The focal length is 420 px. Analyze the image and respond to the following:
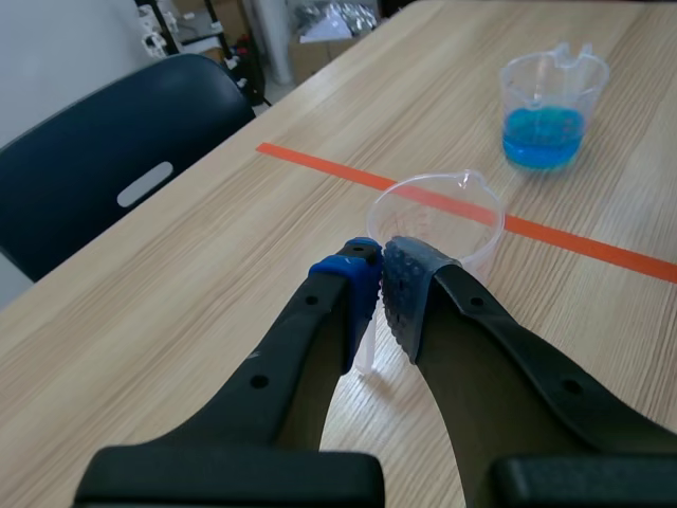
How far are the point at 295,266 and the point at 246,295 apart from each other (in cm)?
5.4

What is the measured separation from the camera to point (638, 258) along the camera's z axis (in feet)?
1.099

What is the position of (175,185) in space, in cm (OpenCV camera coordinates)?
(-21.8, -9.9, 54.0)

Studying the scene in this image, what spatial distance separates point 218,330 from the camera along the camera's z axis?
1.209ft

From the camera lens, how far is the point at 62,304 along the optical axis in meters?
0.430

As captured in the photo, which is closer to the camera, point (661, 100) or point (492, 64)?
point (661, 100)

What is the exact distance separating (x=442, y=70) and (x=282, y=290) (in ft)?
1.430

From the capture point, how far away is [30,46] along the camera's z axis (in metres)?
1.394

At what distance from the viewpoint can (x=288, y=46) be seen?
2237 mm

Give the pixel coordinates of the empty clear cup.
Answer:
(439, 217)

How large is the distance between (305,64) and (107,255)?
2102 mm

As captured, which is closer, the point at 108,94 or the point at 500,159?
the point at 500,159

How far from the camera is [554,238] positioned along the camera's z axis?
0.365 metres

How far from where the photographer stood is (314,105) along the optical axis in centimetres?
61.4

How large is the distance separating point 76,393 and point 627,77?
2.270ft

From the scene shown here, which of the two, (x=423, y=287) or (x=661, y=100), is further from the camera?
(x=661, y=100)

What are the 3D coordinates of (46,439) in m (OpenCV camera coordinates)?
(-0.236, 0.142, 0.328)

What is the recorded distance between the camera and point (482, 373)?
7.1 centimetres
